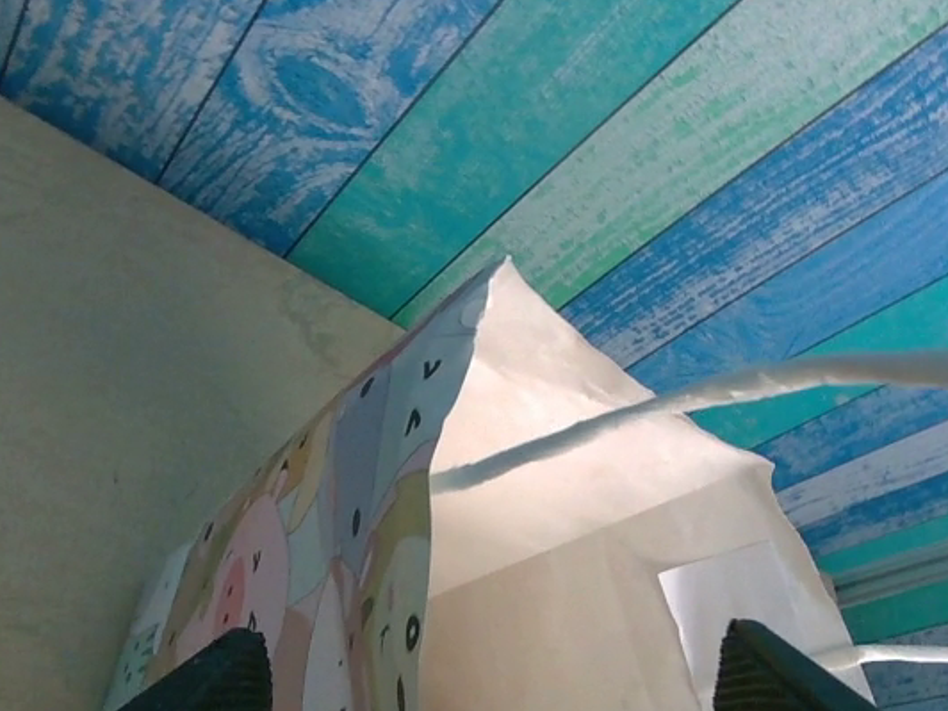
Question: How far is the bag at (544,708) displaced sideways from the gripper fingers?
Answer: right by 20mm

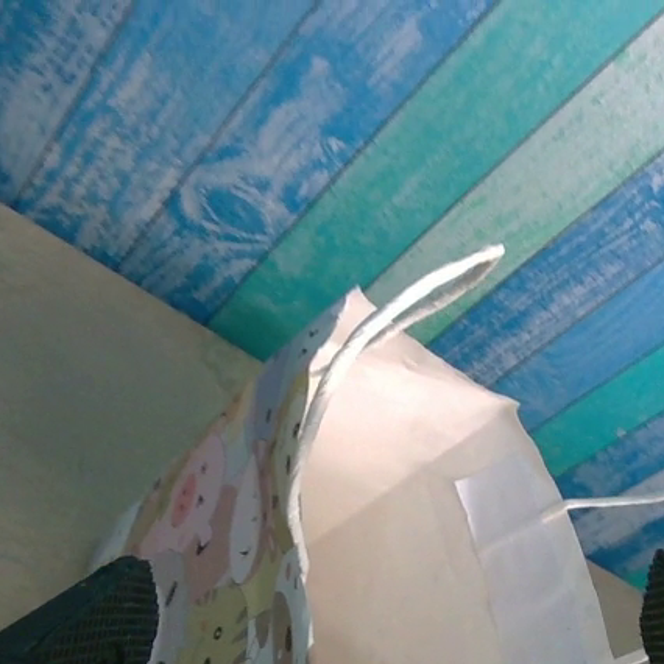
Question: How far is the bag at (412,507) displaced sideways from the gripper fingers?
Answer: right by 8mm

